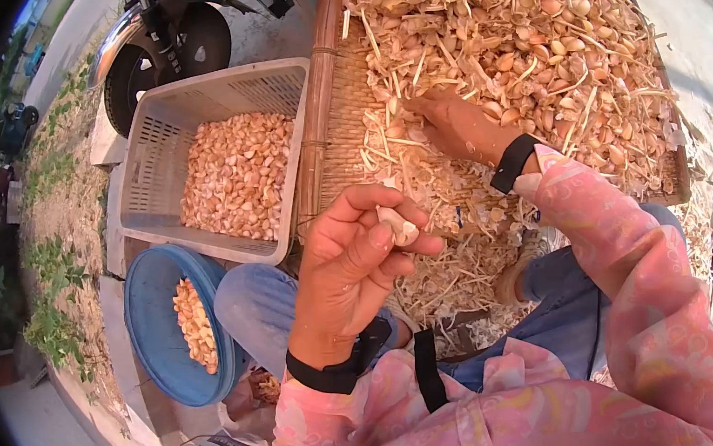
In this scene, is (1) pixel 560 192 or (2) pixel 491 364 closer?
(1) pixel 560 192

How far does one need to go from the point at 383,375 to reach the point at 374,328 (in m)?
0.148

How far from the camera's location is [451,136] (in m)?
0.301

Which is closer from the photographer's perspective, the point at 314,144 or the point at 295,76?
the point at 314,144

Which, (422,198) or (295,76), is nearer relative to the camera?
(422,198)

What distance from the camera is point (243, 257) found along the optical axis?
461 mm

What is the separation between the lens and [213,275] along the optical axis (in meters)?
0.438

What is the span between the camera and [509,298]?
570mm

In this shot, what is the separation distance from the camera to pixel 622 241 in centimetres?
16.2

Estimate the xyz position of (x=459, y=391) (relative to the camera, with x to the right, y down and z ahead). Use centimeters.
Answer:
(11.8, 20.6, 28.8)

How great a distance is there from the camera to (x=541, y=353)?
0.926 ft

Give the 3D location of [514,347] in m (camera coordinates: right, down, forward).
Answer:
(0.203, 0.165, 0.309)

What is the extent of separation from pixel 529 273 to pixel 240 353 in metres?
0.565

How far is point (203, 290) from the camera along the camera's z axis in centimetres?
41.0

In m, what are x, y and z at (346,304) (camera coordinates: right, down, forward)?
(-0.007, 0.053, 0.184)

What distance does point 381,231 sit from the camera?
0.168 m

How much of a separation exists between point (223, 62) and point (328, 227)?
0.917 metres

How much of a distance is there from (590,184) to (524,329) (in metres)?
0.231

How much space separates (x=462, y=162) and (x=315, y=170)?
201mm

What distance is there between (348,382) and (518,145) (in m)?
0.277

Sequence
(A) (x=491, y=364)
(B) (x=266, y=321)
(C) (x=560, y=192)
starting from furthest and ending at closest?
(B) (x=266, y=321), (A) (x=491, y=364), (C) (x=560, y=192)

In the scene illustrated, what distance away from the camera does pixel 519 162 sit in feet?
0.803

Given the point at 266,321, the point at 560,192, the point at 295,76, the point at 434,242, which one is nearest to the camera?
the point at 434,242
